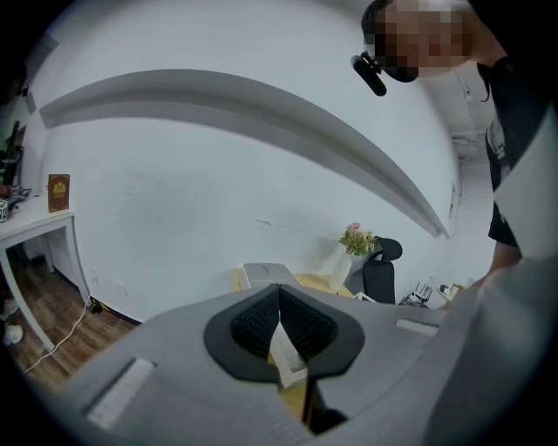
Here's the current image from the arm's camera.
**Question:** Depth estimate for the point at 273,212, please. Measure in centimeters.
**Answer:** ~62.7 cm

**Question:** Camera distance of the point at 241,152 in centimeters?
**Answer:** ~53.4 cm

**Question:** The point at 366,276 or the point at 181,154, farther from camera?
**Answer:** the point at 366,276

